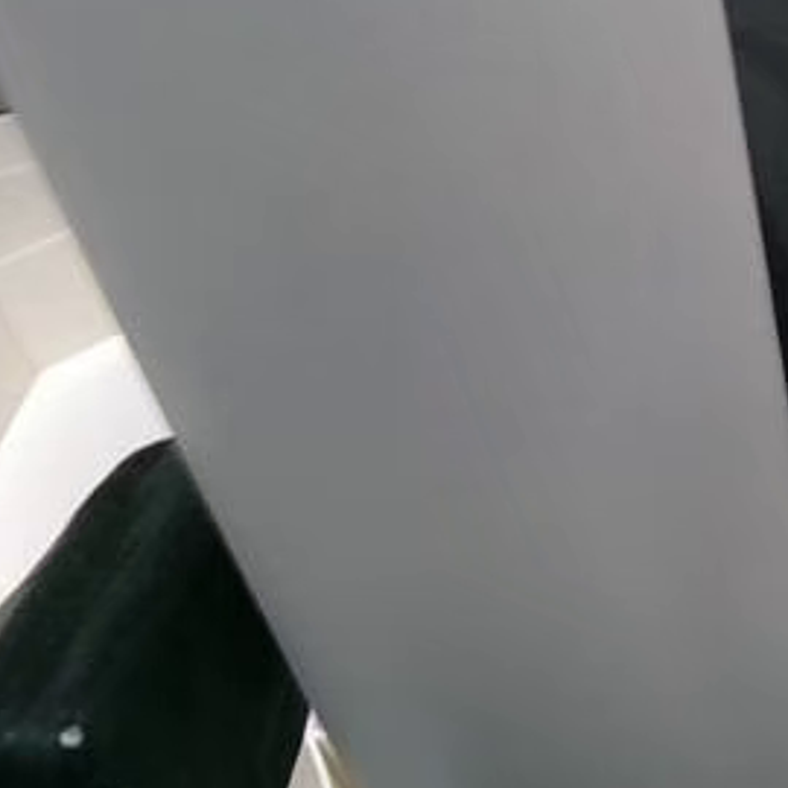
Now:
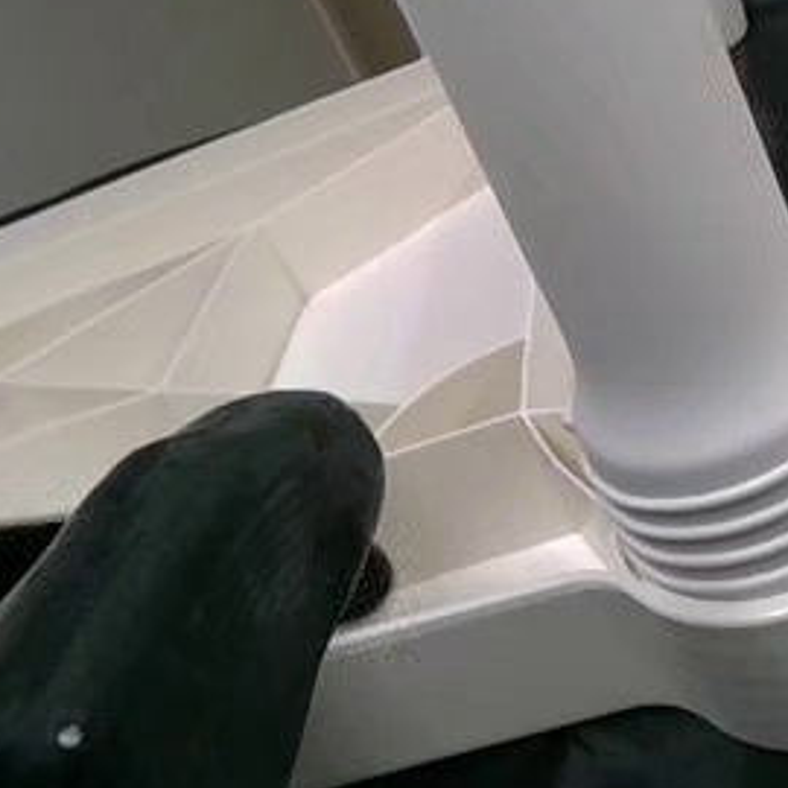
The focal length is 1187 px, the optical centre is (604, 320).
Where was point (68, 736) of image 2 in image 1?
on the gripper
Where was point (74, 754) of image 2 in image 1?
on the gripper
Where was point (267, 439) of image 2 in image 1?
on the gripper
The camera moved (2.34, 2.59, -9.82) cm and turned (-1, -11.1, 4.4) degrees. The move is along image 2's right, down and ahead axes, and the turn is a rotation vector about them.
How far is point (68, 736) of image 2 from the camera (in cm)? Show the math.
Same point in image 1: it moves with the camera, so can't triangulate
Depth by eye: about 6.0 cm
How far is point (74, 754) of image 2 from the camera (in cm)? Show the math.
Same point in image 1: it moves with the camera, so can't triangulate
Depth by eye: about 6.0 cm
